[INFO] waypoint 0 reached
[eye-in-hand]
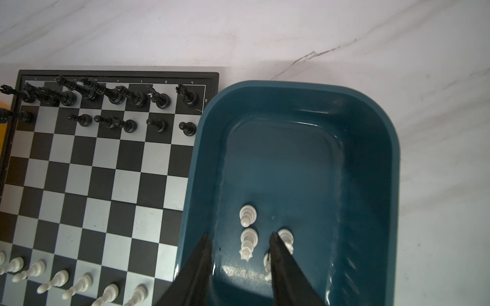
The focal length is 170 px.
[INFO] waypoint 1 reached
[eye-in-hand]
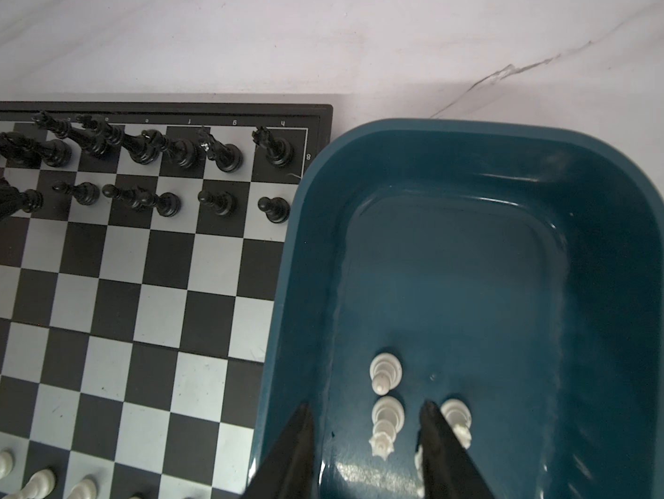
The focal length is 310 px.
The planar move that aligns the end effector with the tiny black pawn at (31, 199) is 24.4 centimetres to the left and 0.7 centimetres up.
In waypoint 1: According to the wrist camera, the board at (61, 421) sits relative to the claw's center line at 11.4 centimetres down.
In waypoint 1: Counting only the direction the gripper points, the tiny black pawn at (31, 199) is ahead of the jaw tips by 16.1 centimetres.
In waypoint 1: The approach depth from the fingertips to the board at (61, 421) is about 8.0 centimetres.
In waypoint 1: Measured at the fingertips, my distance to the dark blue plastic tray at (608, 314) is 13.4 centimetres.
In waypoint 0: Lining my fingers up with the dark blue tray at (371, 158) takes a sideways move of 11.9 centimetres to the right.
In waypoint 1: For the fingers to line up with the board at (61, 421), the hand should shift 20.5 centimetres to the left.
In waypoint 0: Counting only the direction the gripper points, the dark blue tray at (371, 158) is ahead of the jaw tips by 6.6 centimetres.
